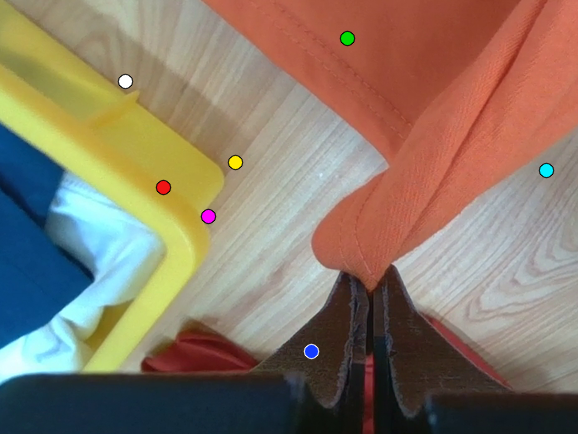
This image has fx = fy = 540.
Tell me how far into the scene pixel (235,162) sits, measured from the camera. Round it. 25 centimetres
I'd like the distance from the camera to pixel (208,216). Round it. 27 centimetres
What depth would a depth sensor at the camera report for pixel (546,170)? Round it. 20 centimetres
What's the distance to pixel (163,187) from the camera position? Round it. 20 centimetres
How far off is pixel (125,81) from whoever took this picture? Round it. 25 centimetres
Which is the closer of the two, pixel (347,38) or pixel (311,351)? Pixel (311,351)
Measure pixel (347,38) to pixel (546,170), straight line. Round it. 9 centimetres
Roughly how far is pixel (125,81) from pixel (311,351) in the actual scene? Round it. 19 centimetres
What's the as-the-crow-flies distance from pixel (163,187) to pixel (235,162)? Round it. 6 centimetres
